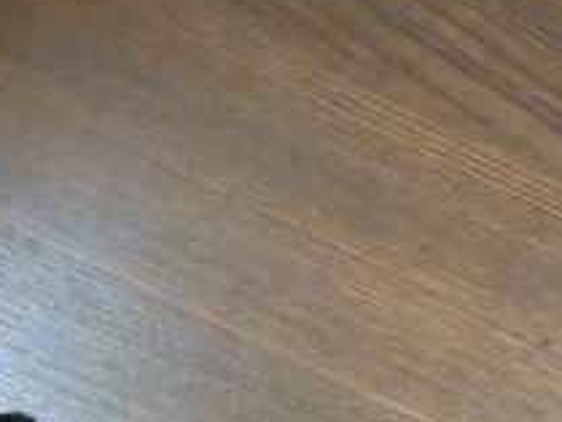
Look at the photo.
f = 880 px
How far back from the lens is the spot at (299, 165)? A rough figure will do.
It's about 0.29 metres away.
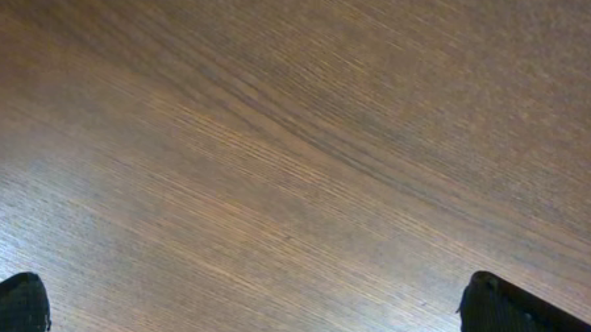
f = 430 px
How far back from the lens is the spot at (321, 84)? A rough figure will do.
It's about 0.28 metres away.
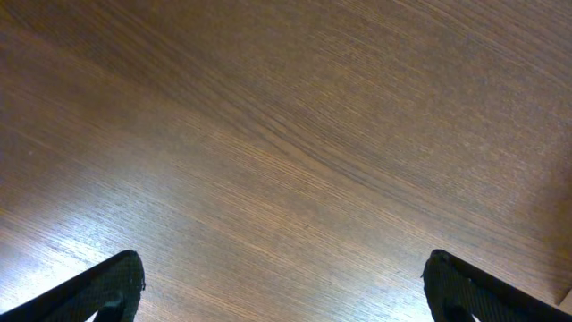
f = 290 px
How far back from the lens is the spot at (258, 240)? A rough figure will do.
It's about 0.30 metres away.
